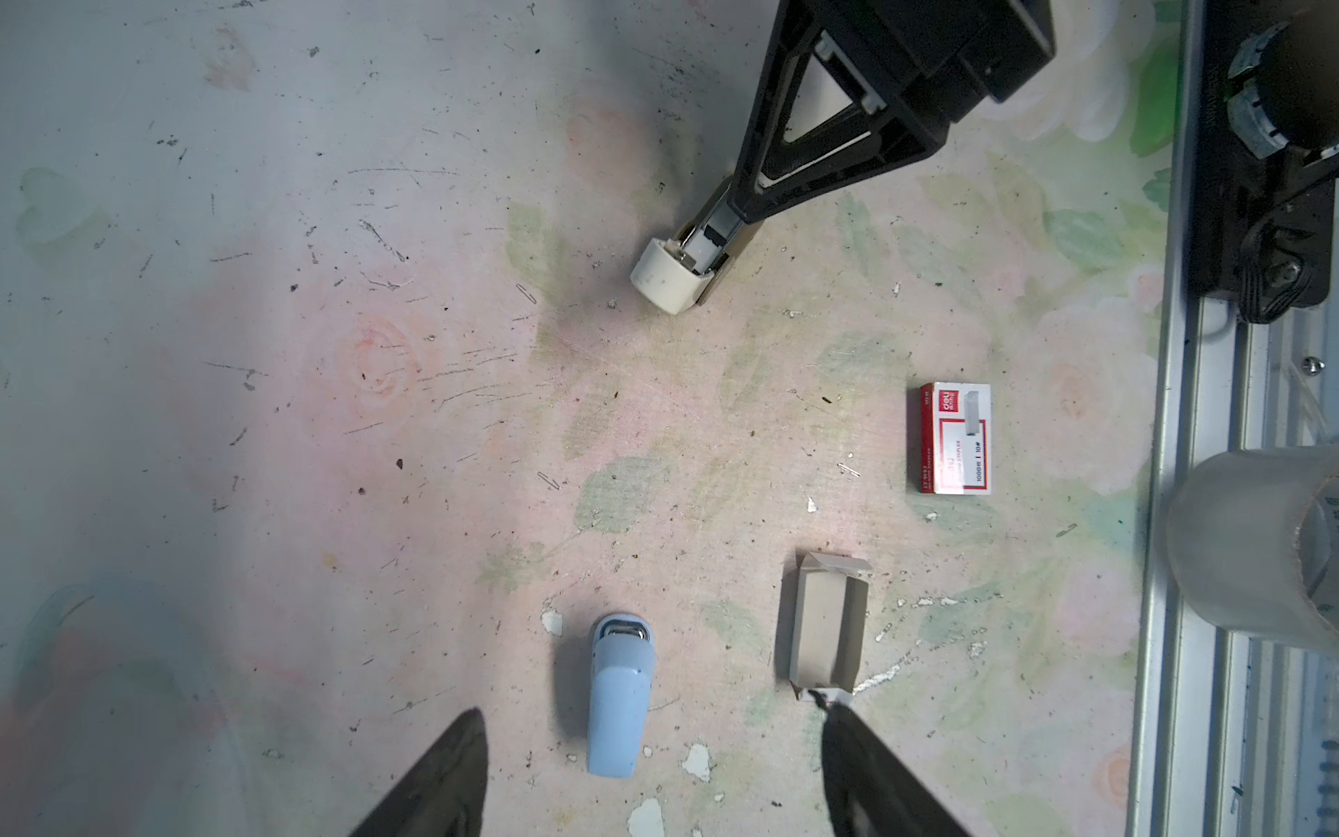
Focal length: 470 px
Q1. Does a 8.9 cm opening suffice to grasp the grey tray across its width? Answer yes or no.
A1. yes

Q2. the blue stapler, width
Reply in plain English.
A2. To grasp the blue stapler, the gripper must open about 2.5 cm.

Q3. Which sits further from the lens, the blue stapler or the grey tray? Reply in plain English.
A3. Given the grey tray and the blue stapler, the farther one from the lens is the grey tray.

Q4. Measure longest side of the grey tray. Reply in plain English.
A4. From one end to the other, the grey tray is roughly 6.6 cm.

